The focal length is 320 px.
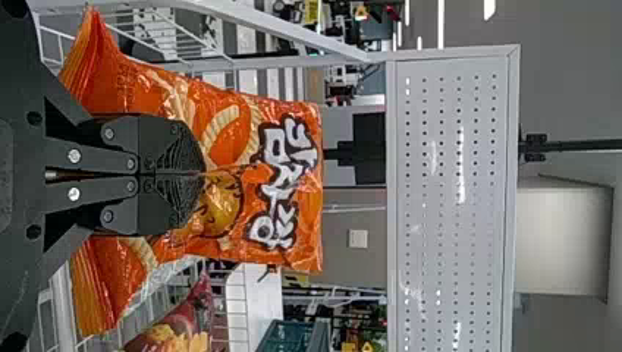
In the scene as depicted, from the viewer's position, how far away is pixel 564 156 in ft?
7.399

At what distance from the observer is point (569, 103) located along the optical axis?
2206 mm

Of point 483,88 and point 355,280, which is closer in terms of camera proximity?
point 483,88

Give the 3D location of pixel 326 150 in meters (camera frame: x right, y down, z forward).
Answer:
(0.067, -0.107, 1.395)

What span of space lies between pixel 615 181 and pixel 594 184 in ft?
0.418

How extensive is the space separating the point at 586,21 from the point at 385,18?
4.999 meters

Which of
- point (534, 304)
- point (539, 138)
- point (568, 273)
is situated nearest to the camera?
point (539, 138)

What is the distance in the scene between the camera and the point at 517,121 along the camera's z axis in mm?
469

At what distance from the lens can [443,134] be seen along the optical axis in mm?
482

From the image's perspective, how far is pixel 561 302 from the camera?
7.513 ft

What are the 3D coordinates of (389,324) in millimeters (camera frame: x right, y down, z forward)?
(129, 247, 520)

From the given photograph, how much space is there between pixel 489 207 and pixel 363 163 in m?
0.953

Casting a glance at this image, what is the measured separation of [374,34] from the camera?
676.0 centimetres

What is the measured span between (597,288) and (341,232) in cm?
159.8

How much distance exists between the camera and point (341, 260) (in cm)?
221.6

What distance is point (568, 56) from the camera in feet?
7.354

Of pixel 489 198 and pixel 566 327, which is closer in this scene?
pixel 489 198
